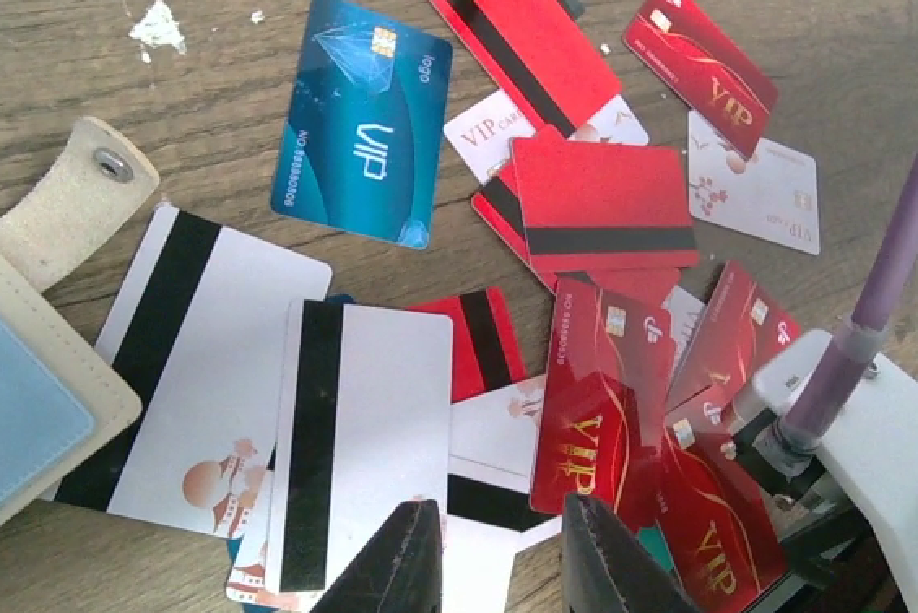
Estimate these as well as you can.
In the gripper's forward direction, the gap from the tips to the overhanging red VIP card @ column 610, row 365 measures 14.0 cm.
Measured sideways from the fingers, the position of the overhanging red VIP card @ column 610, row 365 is 4.2 cm to the right.
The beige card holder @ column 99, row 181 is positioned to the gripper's left.
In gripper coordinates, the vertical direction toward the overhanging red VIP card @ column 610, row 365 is down.
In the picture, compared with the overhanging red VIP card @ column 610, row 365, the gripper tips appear lower.
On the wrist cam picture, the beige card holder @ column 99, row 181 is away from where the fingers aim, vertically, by 3.2 cm up.
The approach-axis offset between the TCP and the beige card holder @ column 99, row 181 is 8.9 cm.
